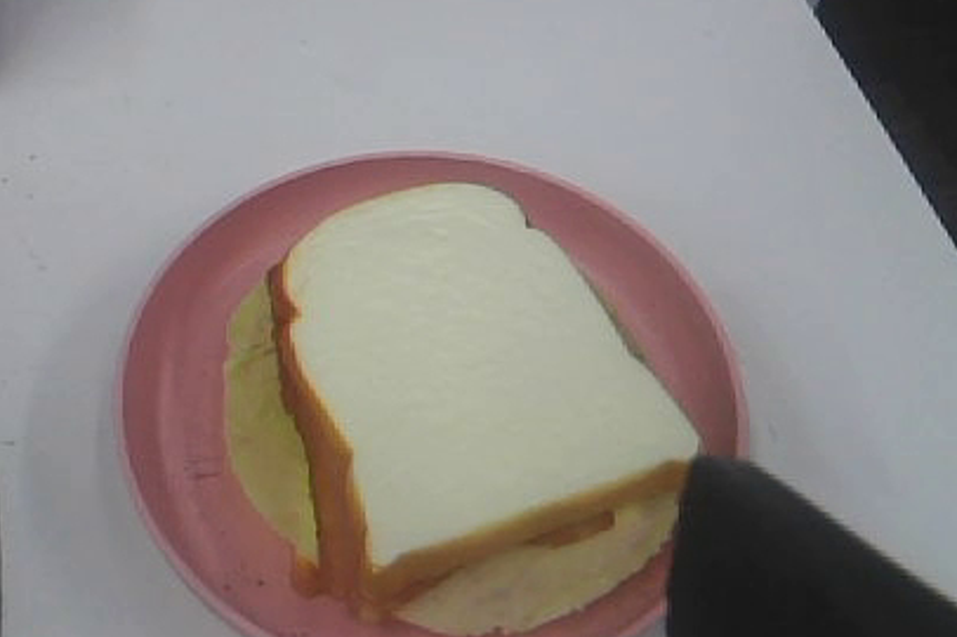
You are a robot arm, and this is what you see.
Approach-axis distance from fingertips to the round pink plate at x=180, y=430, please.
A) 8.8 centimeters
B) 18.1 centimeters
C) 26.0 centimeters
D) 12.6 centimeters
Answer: C) 26.0 centimeters
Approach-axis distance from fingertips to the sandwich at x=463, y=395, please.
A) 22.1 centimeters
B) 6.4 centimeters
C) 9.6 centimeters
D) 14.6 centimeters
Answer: A) 22.1 centimeters
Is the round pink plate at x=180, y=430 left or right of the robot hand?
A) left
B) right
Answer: A) left
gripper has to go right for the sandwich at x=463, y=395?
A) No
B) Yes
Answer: B) Yes
